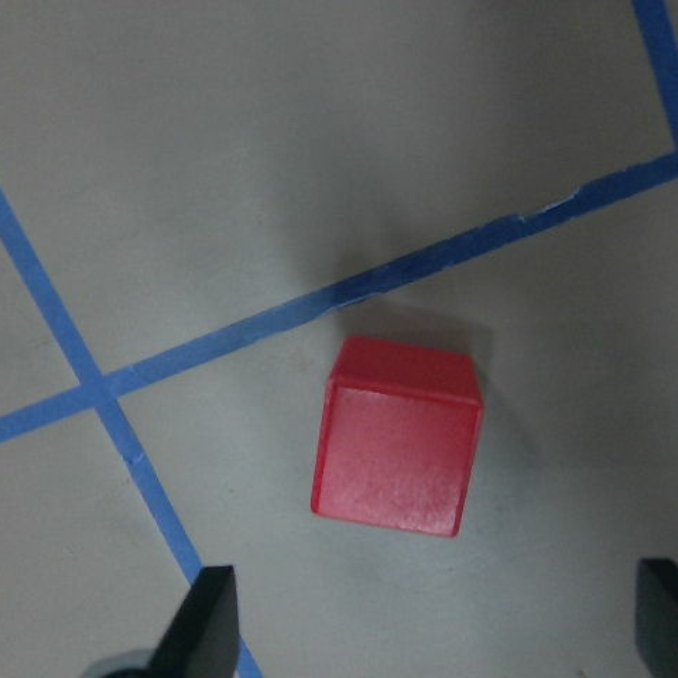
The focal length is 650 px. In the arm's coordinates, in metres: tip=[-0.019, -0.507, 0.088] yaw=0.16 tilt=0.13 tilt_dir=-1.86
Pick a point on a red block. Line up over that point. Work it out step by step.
Red block: pixel (403, 408)
Where the gripper would land: (429, 482)
Offset right in the image ≈ -0.008 m
Offset up in the image ≈ 0.026 m
Image right, in the arm's axes = (cos(yaw), sin(yaw)) = (cos(0.16), sin(0.16)) = (0.987, 0.159)
Image up, in the arm's axes = (-sin(yaw), cos(yaw)) = (-0.159, 0.987)
Move = offset right · image right + offset up · image up = -0.008 · (0.987, 0.159) + 0.026 · (-0.159, 0.987) = (-0.012, 0.024) m
Target = tip + move = (-0.019, -0.507) + (-0.012, 0.024) = (-0.031, -0.483) m
Length of the move = √((-0.012)² + 0.024²) = 0.027 m
Lined up before the move (within 0.02 m)? 0.027 ≥ 0.02, so no
